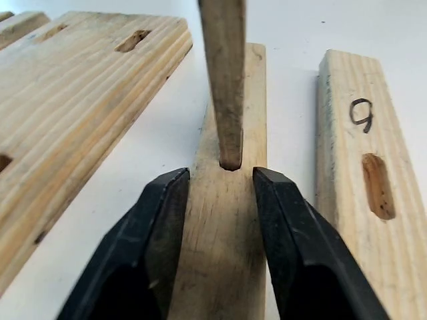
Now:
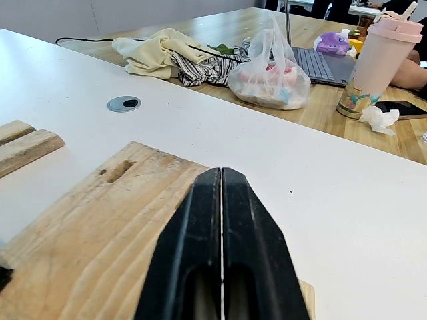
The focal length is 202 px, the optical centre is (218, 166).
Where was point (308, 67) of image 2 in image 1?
out of view
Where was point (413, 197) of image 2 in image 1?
out of view
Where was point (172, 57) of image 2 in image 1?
out of view
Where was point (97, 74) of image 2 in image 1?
out of view
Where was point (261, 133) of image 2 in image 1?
out of view
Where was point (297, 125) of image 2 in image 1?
out of view
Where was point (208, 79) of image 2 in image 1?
out of view
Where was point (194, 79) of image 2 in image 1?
out of view
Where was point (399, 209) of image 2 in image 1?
out of view
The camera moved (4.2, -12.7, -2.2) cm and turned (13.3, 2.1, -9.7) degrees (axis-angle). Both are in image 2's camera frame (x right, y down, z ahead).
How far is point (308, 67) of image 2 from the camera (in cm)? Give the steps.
In image 1: out of view, so can't triangulate
Depth ≈ 61.0 cm
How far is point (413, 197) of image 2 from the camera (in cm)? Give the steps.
In image 1: out of view, so can't triangulate
Depth ≈ 26.8 cm
